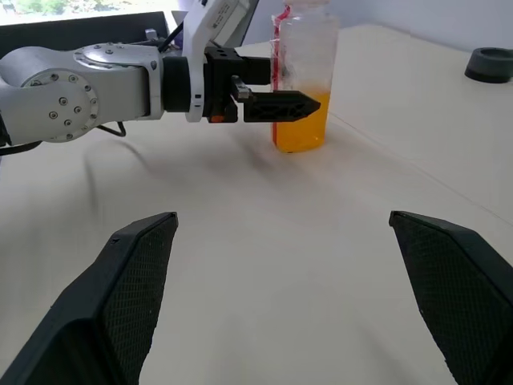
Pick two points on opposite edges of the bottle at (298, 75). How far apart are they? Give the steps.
Actual size ≈ 6.2 cm
Opposite edges: (272, 75), (332, 77)
Size in the image = √((332 − 272)² + (77 − 75)²) = 60 px
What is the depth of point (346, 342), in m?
0.202
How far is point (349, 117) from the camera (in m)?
0.428
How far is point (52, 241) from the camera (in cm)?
27.9
